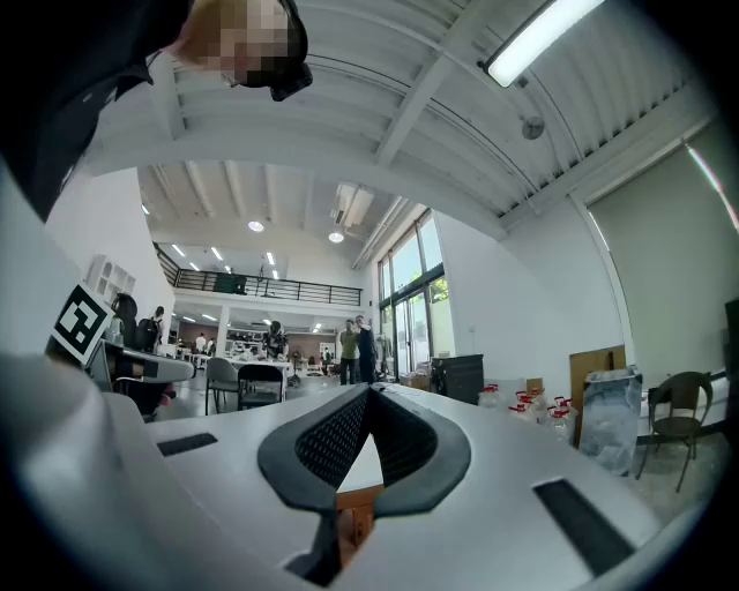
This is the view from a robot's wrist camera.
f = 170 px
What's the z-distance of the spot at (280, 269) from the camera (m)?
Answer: 6.77 m
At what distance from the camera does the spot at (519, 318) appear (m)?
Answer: 1.81 m
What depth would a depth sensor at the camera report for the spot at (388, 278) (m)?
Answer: 5.98 m
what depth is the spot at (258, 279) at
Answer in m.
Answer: 5.84 m
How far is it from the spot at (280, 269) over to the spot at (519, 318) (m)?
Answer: 7.68 m
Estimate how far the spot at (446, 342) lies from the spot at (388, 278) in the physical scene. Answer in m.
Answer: 3.21 m
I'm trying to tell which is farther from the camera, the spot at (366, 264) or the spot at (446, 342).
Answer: the spot at (366, 264)
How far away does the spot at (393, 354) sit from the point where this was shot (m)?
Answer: 4.97 m
